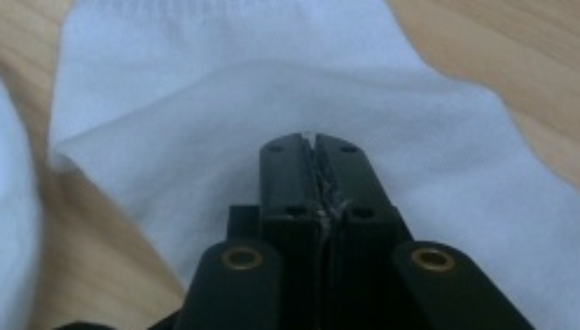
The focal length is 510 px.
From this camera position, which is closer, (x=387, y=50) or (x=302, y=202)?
(x=302, y=202)

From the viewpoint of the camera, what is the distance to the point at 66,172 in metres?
0.11

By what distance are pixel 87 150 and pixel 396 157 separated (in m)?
0.07

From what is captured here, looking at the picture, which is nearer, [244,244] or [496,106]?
[244,244]

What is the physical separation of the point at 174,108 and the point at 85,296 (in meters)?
0.04

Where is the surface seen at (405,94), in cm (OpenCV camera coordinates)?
(2.4, -1.4, 10.6)

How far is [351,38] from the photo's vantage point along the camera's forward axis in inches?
5.04

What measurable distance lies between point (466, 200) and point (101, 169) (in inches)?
2.92

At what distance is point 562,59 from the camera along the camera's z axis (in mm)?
135

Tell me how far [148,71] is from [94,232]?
40mm

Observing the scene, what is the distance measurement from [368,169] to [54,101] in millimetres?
76

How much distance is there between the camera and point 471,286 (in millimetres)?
68

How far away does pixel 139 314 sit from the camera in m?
0.11

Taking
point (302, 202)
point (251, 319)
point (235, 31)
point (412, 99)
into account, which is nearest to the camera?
point (251, 319)

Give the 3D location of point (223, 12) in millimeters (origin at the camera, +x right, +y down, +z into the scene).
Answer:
(-17, -39, 129)

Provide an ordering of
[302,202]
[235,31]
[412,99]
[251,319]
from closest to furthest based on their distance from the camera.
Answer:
[251,319] < [302,202] < [412,99] < [235,31]

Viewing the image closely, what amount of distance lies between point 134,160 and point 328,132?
0.128ft

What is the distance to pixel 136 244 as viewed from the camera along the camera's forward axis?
0.10m

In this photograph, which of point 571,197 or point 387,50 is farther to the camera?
point 387,50

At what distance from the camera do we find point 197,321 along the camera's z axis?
2.35 inches

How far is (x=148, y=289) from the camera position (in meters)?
0.11

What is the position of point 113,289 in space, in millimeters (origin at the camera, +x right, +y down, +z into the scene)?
(-38, 27, 107)

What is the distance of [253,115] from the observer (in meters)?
0.10
